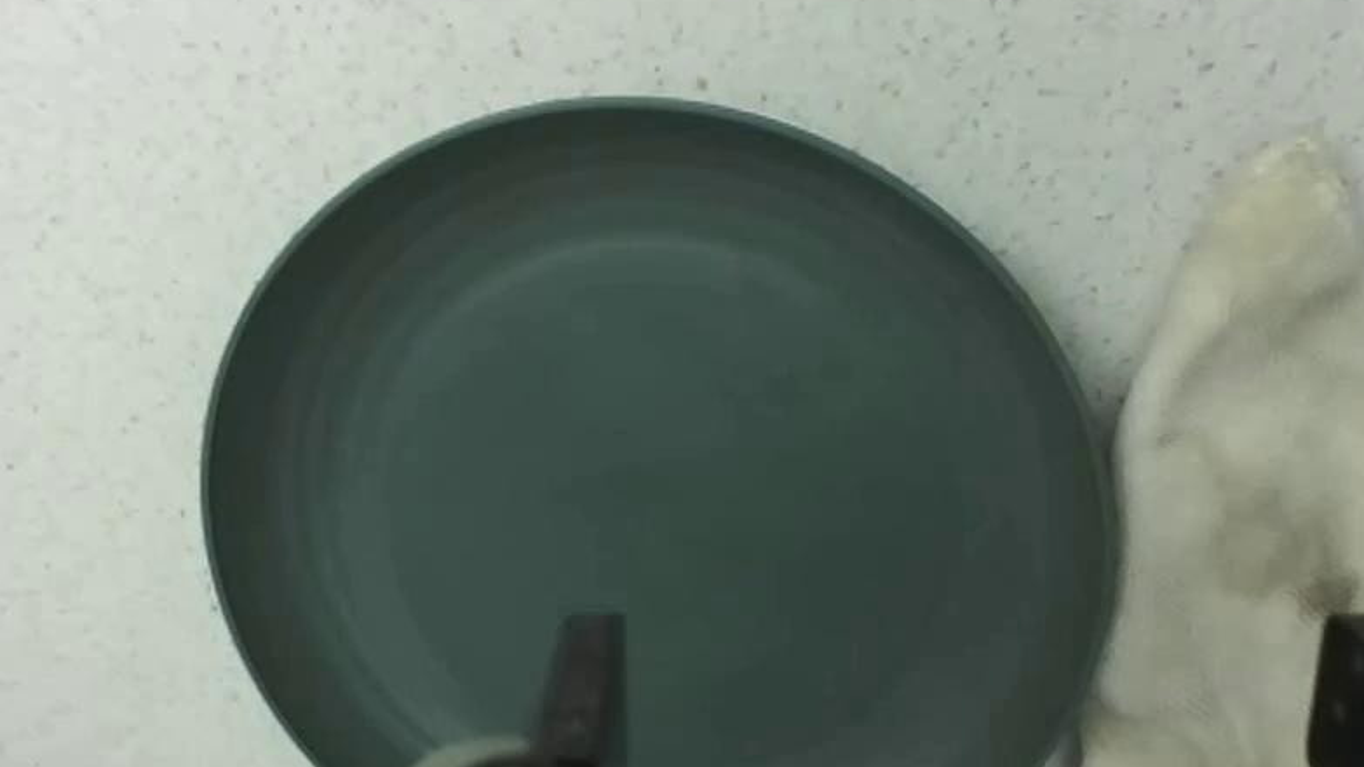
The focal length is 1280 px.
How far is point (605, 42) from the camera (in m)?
0.331
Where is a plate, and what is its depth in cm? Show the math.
Location: (645, 379)
Edge pixels: (215, 396), (1112, 572)
Size in the image = √((1112 − 215)² + (572 − 396)²) = 914 px
Actual size ≈ 25.5 cm
Depth = focal length × actual size ÷ size in the image = 1280 × 25.5 ÷ 914 = 35.7 cm
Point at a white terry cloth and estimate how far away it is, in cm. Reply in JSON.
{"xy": [1333, 483], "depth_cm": 34.2}
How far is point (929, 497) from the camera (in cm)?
36.4
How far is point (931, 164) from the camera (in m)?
0.332
